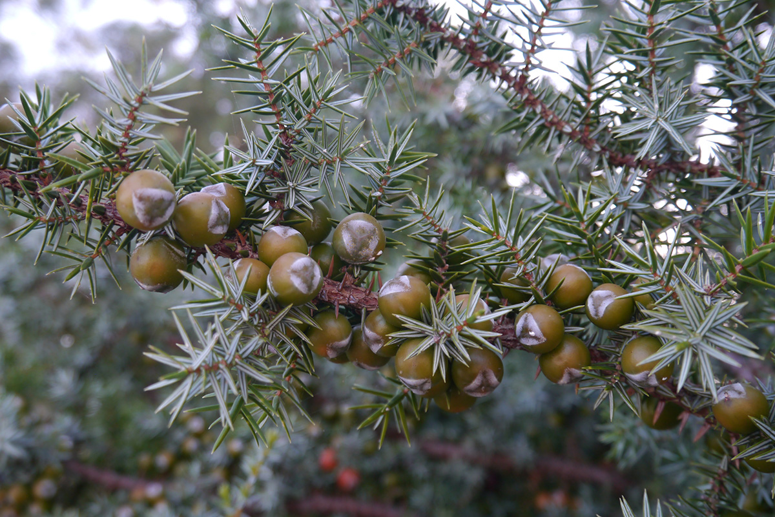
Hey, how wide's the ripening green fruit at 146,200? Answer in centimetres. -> 1.1 cm
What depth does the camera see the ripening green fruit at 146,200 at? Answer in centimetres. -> 8.9 cm
